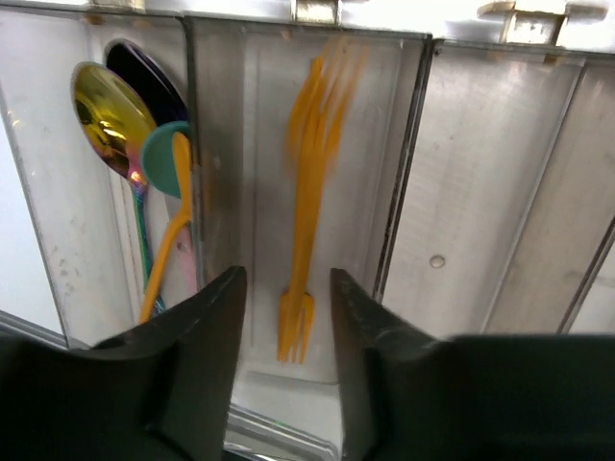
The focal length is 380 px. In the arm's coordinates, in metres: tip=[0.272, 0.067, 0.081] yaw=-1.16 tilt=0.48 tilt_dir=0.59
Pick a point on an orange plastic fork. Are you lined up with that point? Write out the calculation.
Orange plastic fork: at (314, 132)
Spot straight below the gripper: (303, 216)
Offset right in the picture ≈ 0.006 m
Offset up in the picture ≈ 0.046 m
Picture right, in the arm's axes = (cos(yaw), sin(yaw)) = (cos(-1.16), sin(-1.16)) = (0.399, -0.917)
Picture up, in the arm's axes = (-sin(yaw), cos(yaw)) = (0.917, 0.399)
Move = offset right · picture right + offset up · picture up = 0.006 · (0.399, -0.917) + 0.046 · (0.917, 0.399) = (0.045, 0.013) m
New position = tip + move = (0.272, 0.067) + (0.045, 0.013) = (0.317, 0.080) m
Distance to move = √(0.045² + 0.013²) = 0.047 m
Lined up (within 0.02 m)? 0.047 ≥ 0.02, so no
